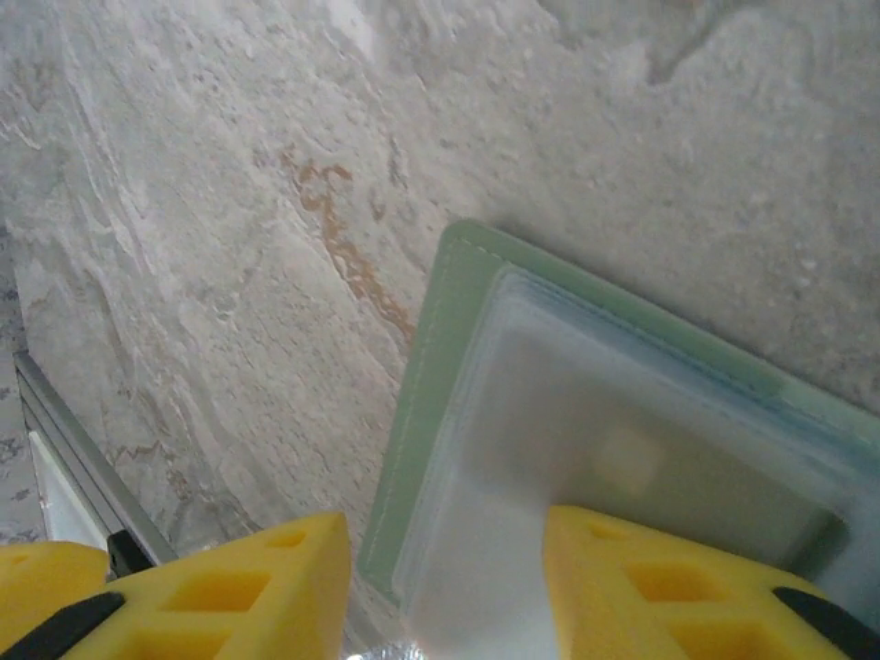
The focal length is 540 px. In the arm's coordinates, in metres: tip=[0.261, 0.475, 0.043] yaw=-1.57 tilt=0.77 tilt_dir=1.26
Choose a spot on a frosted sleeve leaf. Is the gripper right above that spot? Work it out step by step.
Frosted sleeve leaf: pixel (502, 549)
Spot straight below the gripper: (502, 497)
Offset right in the picture ≈ -0.001 m
Offset up in the picture ≈ -0.012 m
Picture right, in the arm's axes = (cos(yaw), sin(yaw)) = (cos(-1.57), sin(-1.57)) = (0.001, -1.000)
Picture up, in the arm's axes = (-sin(yaw), cos(yaw)) = (1.000, 0.001)
Move = offset right × picture right + offset up × picture up = -0.001 × (0.001, -1.000) + (-0.012) × (1.000, 0.001) = (-0.012, 0.001) m
New position = tip + move = (0.261, 0.475) + (-0.012, 0.001) = (0.249, 0.476) m
Length of the move = √((-0.012)² + 0.001²) = 0.012 m
Lined up (within 0.02 m)? 0.012 < 0.02, so yes
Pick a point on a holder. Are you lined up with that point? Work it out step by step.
Holder: pixel (426, 385)
Spot straight below the gripper: (502, 497)
Offset right in the picture ≈ -0.023 m
Offset up in the picture ≈ 0.017 m
Picture right, in the arm's axes = (cos(yaw), sin(yaw)) = (cos(-1.57), sin(-1.57)) = (0.001, -1.000)
Picture up, in the arm's axes = (-sin(yaw), cos(yaw)) = (1.000, 0.001)
Move = offset right × picture right + offset up × picture up = -0.023 × (0.001, -1.000) + 0.017 × (1.000, 0.001) = (0.017, 0.023) m
New position = tip + move = (0.261, 0.475) + (0.017, 0.023) = (0.278, 0.498) m
Length of the move = √(0.017² + 0.023²) = 0.029 m
Lined up (within 0.02 m)? 0.029 ≥ 0.02, so no
